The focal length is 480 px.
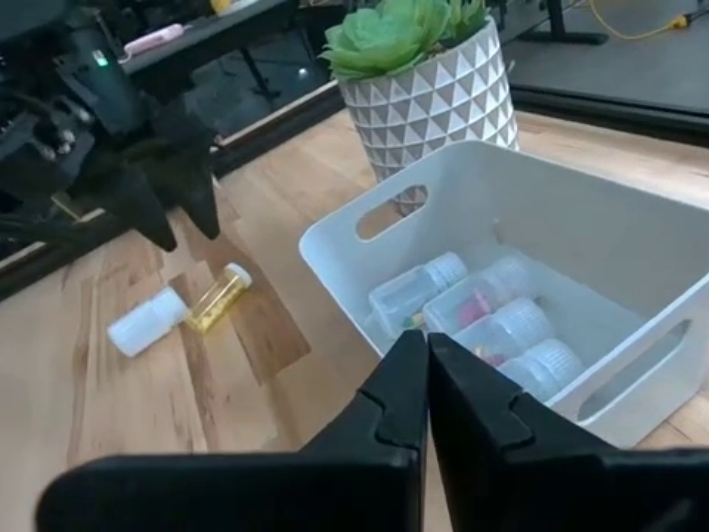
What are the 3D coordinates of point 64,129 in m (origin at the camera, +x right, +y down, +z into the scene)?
(-0.165, -0.078, 0.282)

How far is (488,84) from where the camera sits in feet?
1.148

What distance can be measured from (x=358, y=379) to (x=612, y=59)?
322.7cm

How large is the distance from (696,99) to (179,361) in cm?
261.1

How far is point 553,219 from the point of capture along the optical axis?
0.911 feet

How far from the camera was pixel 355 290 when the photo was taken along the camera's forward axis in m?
0.322

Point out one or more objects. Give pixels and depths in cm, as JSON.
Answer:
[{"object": "grey-white basket", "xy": [644, 246], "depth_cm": 22.4}]

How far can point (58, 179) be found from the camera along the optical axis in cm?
29.4

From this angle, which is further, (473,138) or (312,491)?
(473,138)

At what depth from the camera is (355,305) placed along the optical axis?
323mm

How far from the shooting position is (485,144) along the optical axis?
301mm

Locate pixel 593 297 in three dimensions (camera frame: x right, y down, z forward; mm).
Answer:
(141, 19, 273)

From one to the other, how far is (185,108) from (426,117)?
0.163 metres

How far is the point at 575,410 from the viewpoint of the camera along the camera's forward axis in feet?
0.503

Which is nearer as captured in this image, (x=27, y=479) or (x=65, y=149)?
(x=65, y=149)

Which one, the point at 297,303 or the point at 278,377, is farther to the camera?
the point at 297,303

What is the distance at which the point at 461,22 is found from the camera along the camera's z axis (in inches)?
13.57

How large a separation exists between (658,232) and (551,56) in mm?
3470
